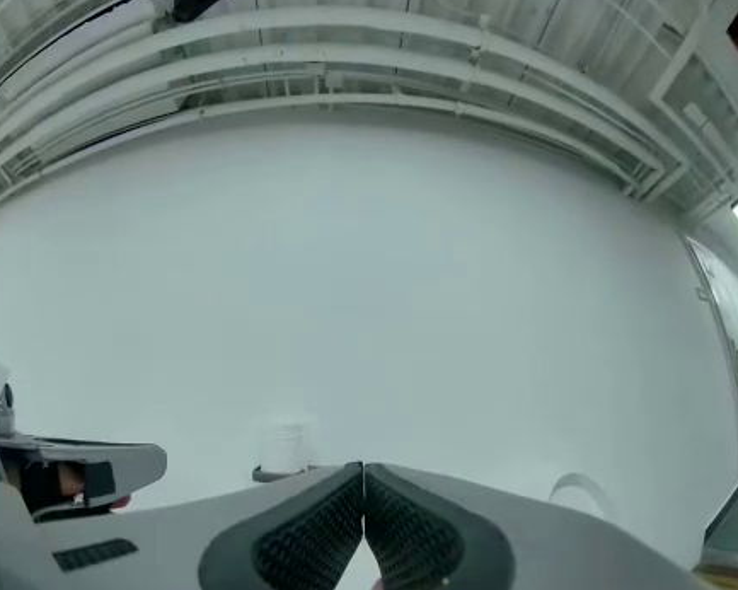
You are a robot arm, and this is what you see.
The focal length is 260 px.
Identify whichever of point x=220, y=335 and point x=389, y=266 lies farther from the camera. point x=389, y=266
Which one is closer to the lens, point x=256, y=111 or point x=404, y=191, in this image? point x=404, y=191
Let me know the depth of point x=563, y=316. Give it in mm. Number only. 819
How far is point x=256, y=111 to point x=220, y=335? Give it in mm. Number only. 1352
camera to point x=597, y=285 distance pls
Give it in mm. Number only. 929
